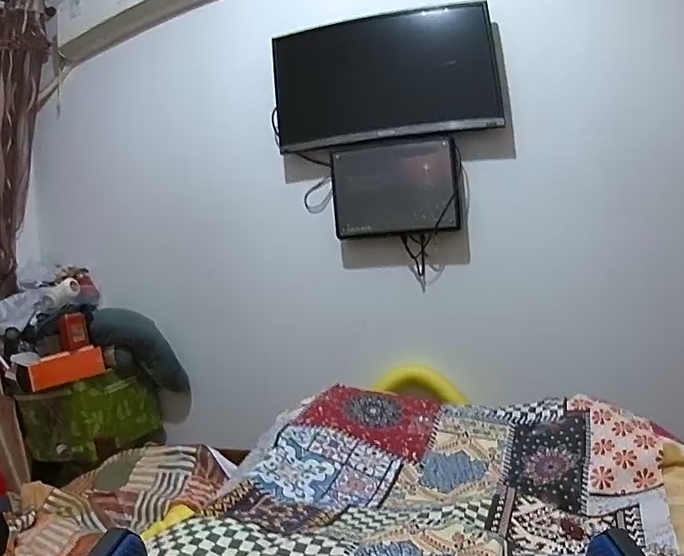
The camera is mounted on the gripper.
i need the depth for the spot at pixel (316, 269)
Around 1.728 m.

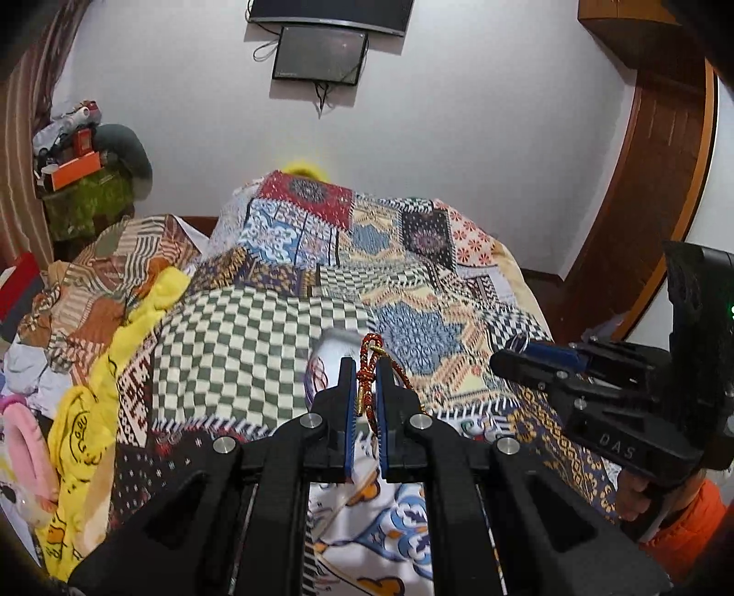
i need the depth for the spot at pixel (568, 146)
Around 1.289 m.

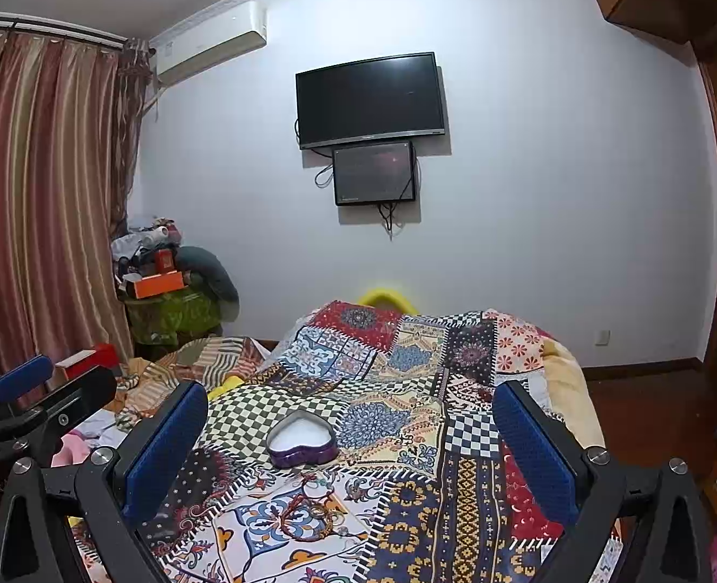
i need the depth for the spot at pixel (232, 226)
Around 1.835 m.

